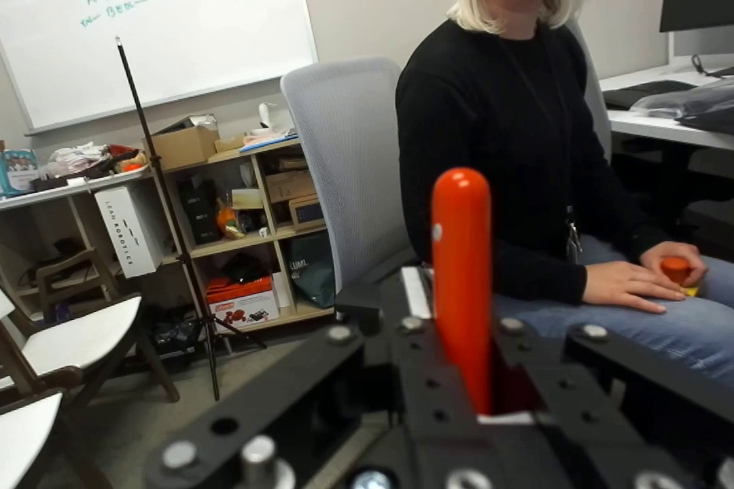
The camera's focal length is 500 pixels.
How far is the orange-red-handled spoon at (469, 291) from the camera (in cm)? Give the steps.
Physical size ≈ 1.4 cm
Edge pixels: (433, 291), (491, 291)
Size in pixels = 491 − 433 = 58 px
Depth = focal length × physical size / size in pixels = 500 × 1.4 / 58 = 12.1 cm
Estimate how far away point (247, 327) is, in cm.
224.8
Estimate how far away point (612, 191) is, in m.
1.05
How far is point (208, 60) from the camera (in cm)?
211.1
